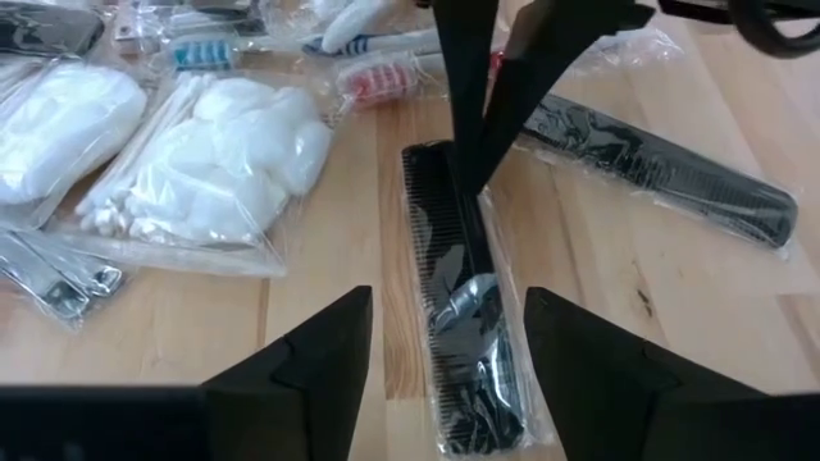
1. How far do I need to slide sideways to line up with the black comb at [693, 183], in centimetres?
11.6cm right
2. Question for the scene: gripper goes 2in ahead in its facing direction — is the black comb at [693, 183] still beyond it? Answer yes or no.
Yes
